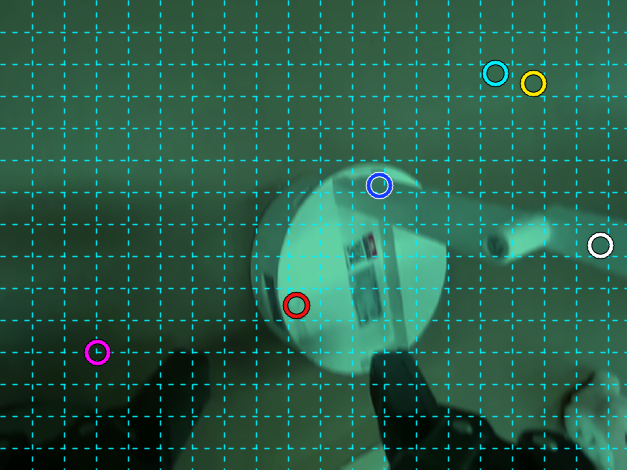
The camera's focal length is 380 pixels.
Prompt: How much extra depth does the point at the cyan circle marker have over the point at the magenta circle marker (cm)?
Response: 12.3 cm.

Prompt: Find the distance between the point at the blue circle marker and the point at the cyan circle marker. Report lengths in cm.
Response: 20.1 cm.

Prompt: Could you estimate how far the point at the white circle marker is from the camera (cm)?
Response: 11.2 cm.

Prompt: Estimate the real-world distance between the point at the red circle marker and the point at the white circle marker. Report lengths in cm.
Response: 12.4 cm.

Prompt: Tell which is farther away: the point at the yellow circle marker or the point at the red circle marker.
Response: The point at the yellow circle marker.

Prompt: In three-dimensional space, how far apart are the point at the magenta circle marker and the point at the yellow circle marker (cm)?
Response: 37.9 cm.

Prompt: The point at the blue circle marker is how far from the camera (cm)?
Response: 17.3 cm.

